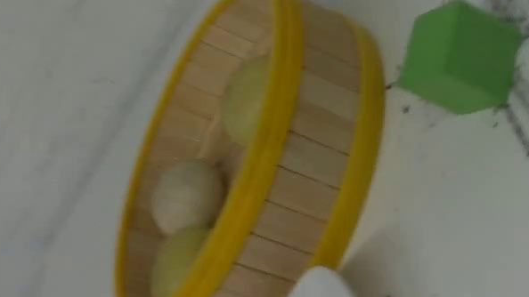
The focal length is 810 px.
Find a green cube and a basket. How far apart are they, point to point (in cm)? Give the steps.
Green cube: at (463, 41), depth ≈ 32.6 cm
Basket: at (297, 177), depth ≈ 39.1 cm
Gap across the image ≈ 9.2 cm
Depth gap = 39.1 - 32.6 = 6.5 cm
Distance = sqrt(gap across the image^2 + depth gap^2) = sqrt(9.2^2 + 6.5^2) = 11.3 cm
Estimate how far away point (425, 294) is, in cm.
33.7
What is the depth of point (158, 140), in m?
0.56
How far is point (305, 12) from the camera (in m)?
0.43
